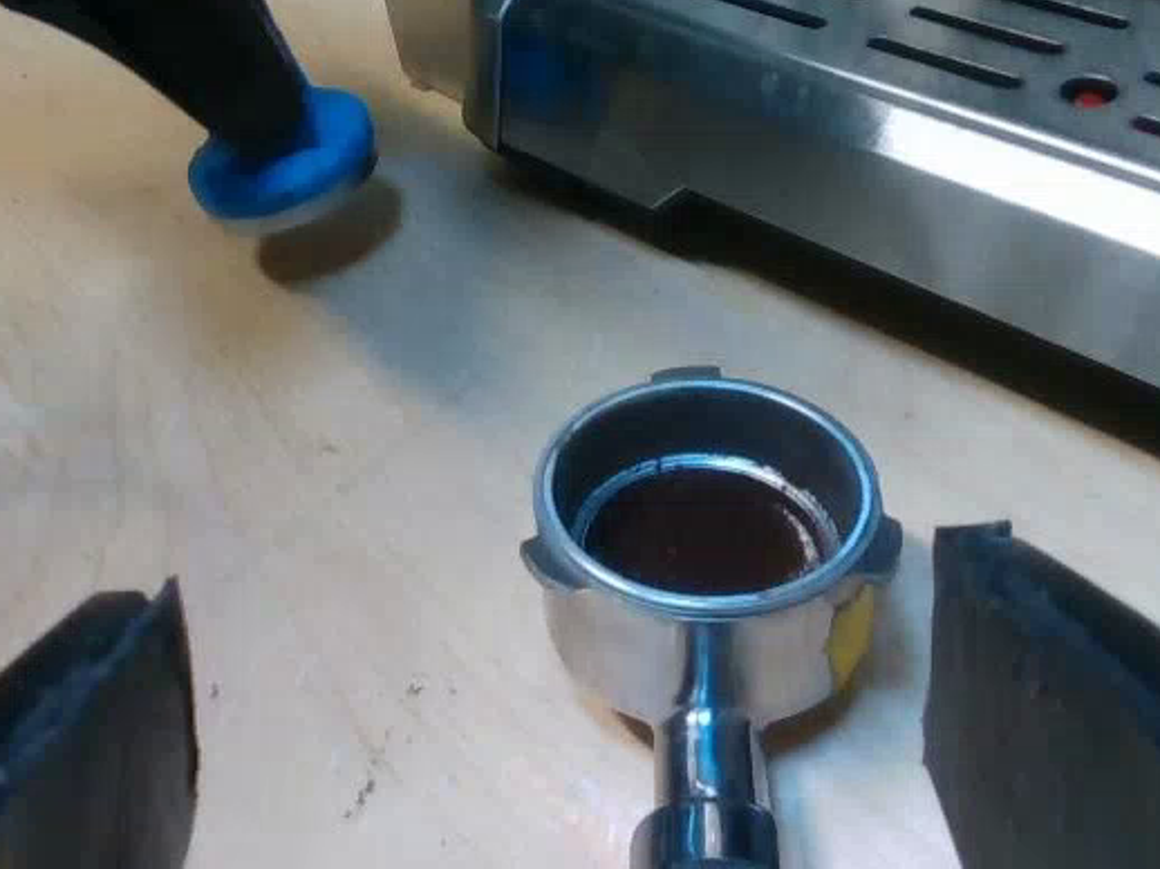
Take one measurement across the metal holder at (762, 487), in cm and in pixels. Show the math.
Real size: about 6.0 cm
Edge pixels: (571, 671), (896, 557)
Apparent size = sqrt((896 - 571)^2 + (671 - 557)^2) = 344 px
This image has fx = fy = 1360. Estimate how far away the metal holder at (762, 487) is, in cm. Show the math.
Distance from the camera = focal length * real size / apparent size = 1360 * 6.0 / 344 = 23.7 cm
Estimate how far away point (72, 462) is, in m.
0.326
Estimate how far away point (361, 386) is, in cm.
33.1
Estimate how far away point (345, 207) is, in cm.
39.0
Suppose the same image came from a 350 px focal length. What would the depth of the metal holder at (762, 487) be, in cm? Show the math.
Distance from the camera = focal length * real size / apparent size = 350 * 6.0 / 344 = 6.1 cm
